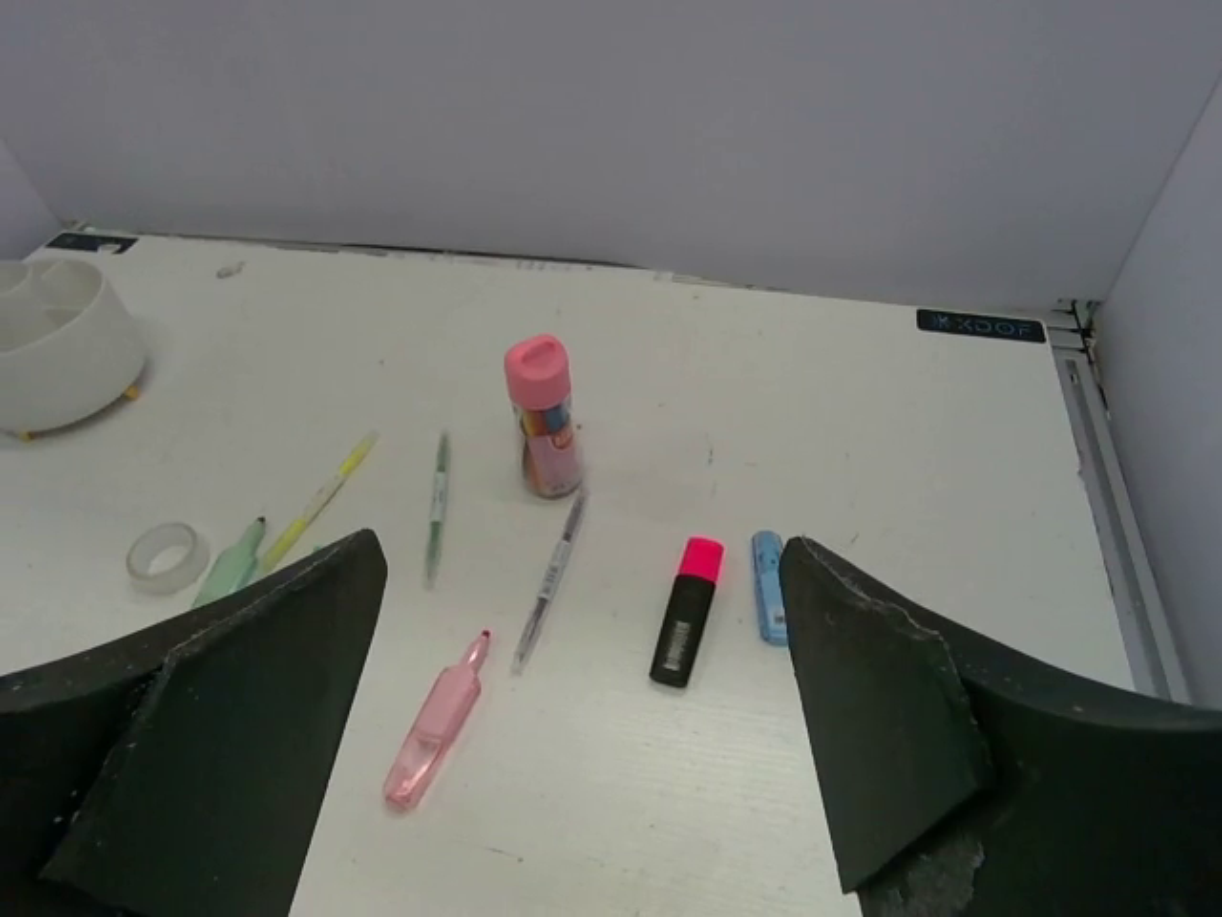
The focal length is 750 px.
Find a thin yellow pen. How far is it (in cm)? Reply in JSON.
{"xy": [281, 545], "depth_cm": 54.7}
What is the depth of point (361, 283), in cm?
78.0
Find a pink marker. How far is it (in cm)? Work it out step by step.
Position in the image: (451, 698)
Edge pixels: (392, 805), (488, 632)
Size in pixels = sqrt((488 - 392)**2 + (805 - 632)**2) = 198 px
Real size ~ 11.5 cm
Distance from the camera = focal length * real size / size in pixels = 750 * 11.5 / 198 = 43.6 cm
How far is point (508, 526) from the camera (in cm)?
55.1
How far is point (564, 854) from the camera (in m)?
0.40
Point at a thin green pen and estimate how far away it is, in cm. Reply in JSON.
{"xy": [443, 444], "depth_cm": 61.1}
